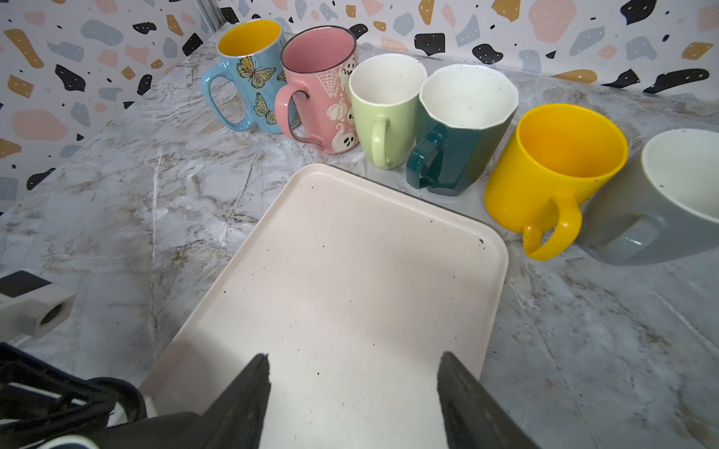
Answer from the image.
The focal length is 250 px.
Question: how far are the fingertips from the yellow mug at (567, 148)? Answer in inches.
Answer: It measures 11.1 inches.

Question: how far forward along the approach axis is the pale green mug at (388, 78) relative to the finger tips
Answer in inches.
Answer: The pale green mug at (388, 78): 10.8 inches.

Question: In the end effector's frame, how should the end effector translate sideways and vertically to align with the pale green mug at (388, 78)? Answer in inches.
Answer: It's 1.8 inches to the right and 3.7 inches up in the gripper's frame.

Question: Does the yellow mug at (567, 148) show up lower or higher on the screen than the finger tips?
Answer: The yellow mug at (567, 148) is higher in the 2D image.

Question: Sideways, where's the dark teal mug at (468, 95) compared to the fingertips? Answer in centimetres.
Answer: That's 12.0 centimetres to the right.

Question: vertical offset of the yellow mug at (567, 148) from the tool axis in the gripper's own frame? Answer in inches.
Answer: The up/down offset of the yellow mug at (567, 148) from the tool axis, in gripper coordinates, is 1.5 inches up.

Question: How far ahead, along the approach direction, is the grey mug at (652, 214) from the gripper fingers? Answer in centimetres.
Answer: 10.1 centimetres or so.

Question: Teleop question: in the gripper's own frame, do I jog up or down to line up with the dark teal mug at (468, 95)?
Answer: For pointing at the dark teal mug at (468, 95), the required vertical shift in the tool frame is up.

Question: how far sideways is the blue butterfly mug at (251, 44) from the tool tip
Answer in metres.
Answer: 0.138 metres to the left, roughly.

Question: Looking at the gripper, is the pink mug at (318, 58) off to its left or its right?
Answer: Easy: left.

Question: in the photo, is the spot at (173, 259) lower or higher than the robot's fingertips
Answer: The spot at (173, 259) is higher in the photo.

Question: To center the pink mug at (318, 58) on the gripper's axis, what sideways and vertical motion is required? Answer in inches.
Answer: To center the pink mug at (318, 58) on the tool axis, the gripper moves 1.6 inches to the left and 4.6 inches up.

